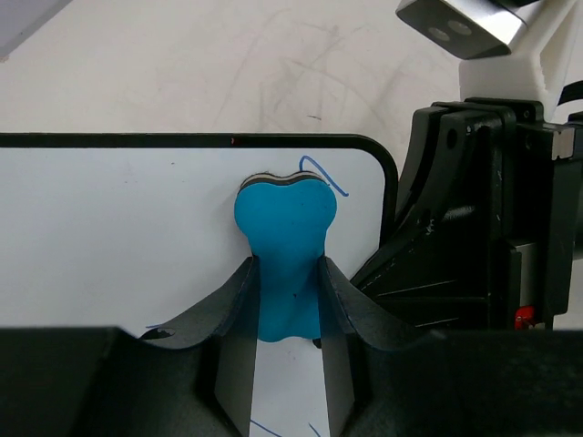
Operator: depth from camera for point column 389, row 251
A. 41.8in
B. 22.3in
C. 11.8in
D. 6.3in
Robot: D
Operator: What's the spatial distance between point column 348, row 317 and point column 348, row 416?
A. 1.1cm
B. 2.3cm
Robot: B
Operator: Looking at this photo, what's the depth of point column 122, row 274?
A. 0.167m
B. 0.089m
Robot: A
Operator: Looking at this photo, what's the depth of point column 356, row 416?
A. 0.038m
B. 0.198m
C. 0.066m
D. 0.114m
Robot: C
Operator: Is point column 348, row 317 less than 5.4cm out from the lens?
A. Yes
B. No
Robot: B
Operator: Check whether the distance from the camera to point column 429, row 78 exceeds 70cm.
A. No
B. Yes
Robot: A
